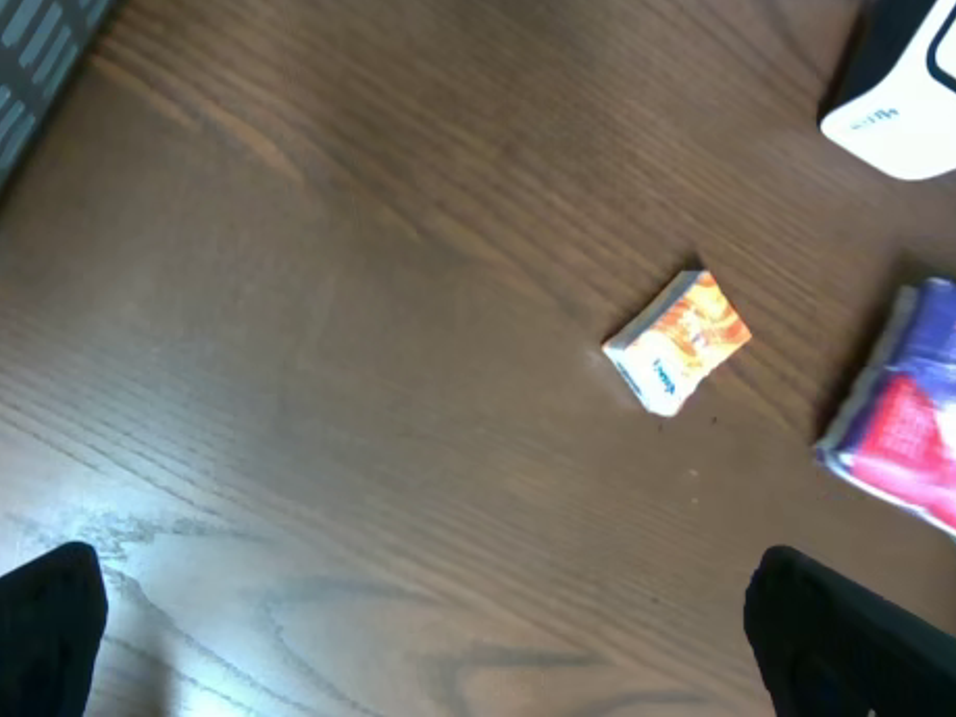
1. Measure the gap from the fingertips to the orange snack packet. Report lengths in inches. Leave out the unit.
12.9
